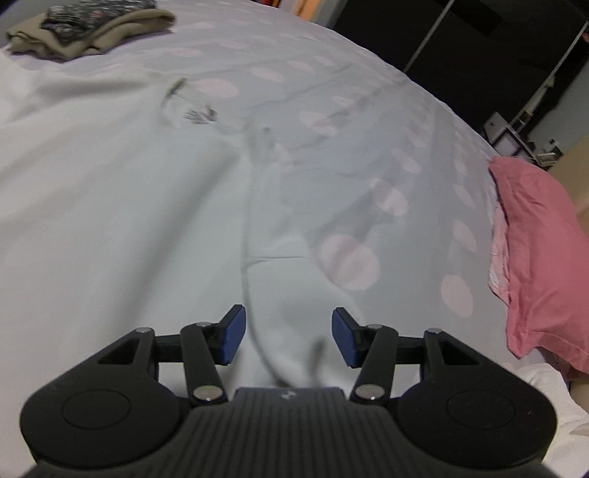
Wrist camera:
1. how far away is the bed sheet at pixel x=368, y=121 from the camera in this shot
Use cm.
49.4 cm
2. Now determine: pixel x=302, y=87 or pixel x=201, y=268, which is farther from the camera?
pixel x=302, y=87
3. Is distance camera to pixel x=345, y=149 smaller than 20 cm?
no
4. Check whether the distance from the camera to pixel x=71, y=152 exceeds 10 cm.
yes
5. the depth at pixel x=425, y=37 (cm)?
131.2 cm
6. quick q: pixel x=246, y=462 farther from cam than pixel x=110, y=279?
no
